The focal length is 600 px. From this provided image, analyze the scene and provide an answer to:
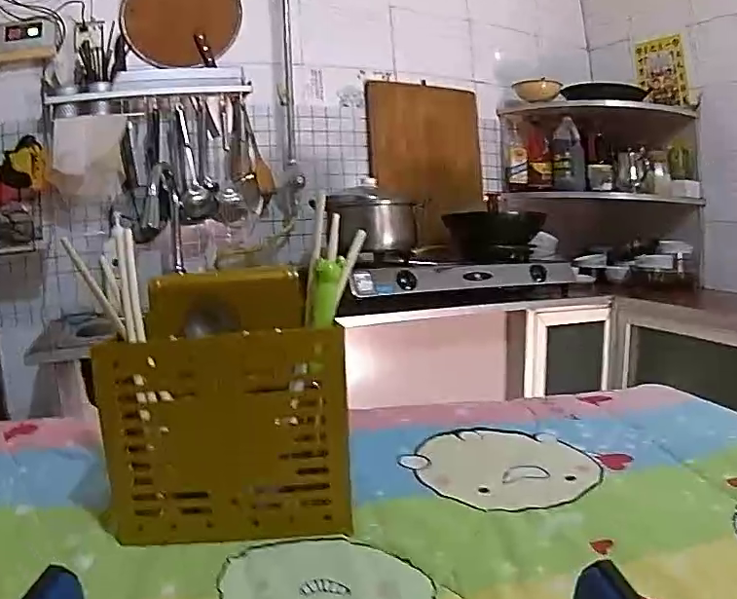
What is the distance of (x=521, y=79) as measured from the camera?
2.191 m

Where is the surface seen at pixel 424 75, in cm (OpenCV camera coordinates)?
(20.4, -79.1, 200.8)

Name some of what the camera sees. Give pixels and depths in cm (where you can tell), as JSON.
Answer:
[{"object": "pot", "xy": [372, 223]}, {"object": "mustard-yellow slotted utensil holder", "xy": [223, 428], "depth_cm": 33.9}, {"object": "green-handled utensil", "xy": [325, 281], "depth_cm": 40.1}]

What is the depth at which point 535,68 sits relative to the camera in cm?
222.0

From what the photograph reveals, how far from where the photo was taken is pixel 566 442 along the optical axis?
0.465m

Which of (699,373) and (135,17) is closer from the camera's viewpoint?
(699,373)

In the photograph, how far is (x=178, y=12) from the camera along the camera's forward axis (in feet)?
5.309

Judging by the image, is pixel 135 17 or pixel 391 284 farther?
pixel 135 17

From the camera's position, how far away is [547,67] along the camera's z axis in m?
2.247

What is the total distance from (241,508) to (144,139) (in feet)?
4.841

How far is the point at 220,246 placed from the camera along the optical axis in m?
1.708

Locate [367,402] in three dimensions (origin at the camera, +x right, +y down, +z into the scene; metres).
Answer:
(-0.002, 0.245, 1.418)

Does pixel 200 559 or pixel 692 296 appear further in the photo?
pixel 692 296

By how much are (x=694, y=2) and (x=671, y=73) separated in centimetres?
31.1

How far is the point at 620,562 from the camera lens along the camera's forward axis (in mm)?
283

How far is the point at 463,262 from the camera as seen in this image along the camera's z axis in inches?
64.31

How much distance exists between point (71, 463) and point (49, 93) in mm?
1377

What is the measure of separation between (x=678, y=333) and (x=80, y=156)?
162.4 centimetres
